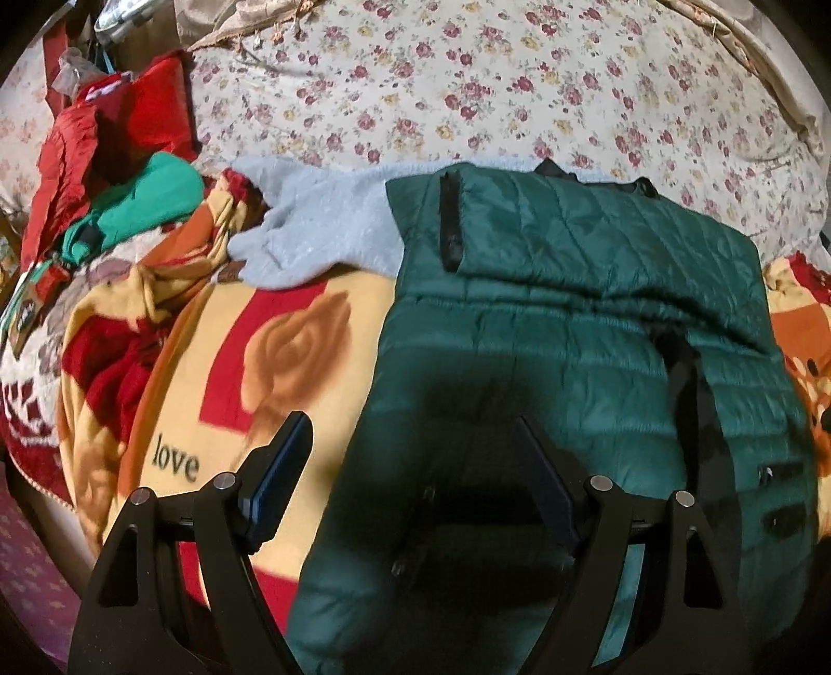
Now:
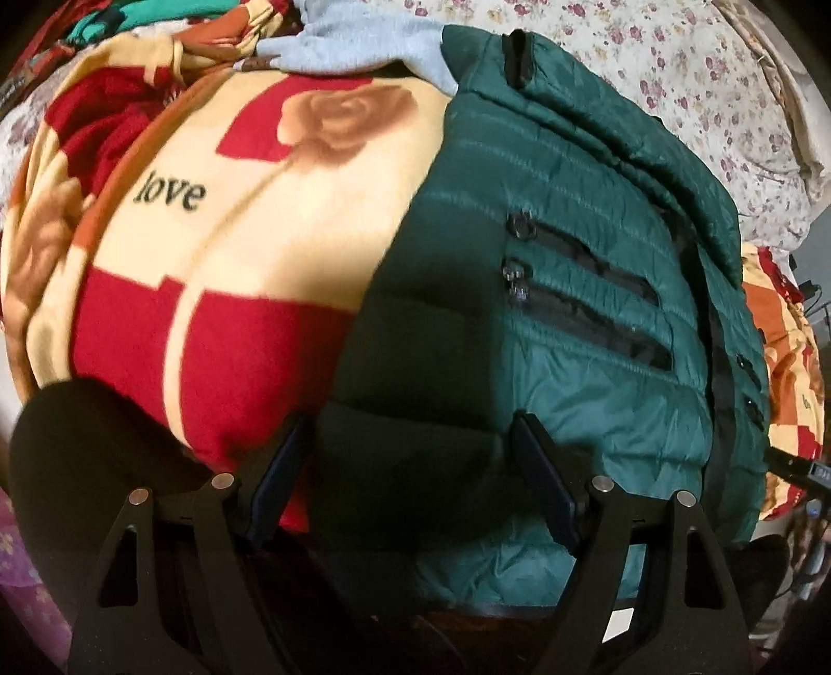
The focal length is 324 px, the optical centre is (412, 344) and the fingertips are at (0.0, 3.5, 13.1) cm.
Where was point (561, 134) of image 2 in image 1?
[516, 302]
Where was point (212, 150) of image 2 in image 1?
[197, 417]
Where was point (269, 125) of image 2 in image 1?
[235, 383]
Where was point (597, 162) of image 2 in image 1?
[565, 318]
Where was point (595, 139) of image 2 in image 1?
[556, 293]
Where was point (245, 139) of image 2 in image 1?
[219, 402]
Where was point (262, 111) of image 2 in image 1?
[230, 361]
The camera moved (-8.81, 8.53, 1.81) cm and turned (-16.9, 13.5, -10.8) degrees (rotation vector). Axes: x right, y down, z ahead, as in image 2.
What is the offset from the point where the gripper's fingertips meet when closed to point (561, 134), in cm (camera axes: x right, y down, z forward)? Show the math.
Same point in image 1: (516, 302)
Lens distortion: too large to triangulate
Depth by eye ≈ 19.1 cm
Right of the camera ≈ 11.5 cm
Down from the camera ≈ -16.3 cm
From the fingertips = (right, down, depth) - fingertips = (11.5, -16.3, 19.1) - (0.0, 3.5, 13.1) = (11.5, -19.8, 6.0) cm
Is that point where the fingertips would close? no
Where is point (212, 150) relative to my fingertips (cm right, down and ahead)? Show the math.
Same point in image 1: (197, 417)
Lens distortion: large, but it has little effect on this depth
With the camera's turn undone = (197, 417) rotated by (16.9, -13.5, 10.8) degrees = (62, 267)
Disparity in x = 62 - 212 = -150 px
Pixels from centre = 62 - 412 = -350 px
Depth = (focal length × move right - pixels from centre × move ahead) / disparity = (324 × (-8.81) - (-350) × 1.81) / (-150) = (-2854.44 - (-633.5)) / (-150) = -2220.94 / (-150) = 14.8 cm
Right of the camera ≈ -12.7 cm
Down from the camera ≈ -12.3 cm
From the fingertips = (right, down, depth) - fingertips = (-12.7, -12.3, 14.8) - (0.0, 3.5, 13.1) = (-12.7, -15.8, 1.7) cm
Is that point where the fingertips would close? no
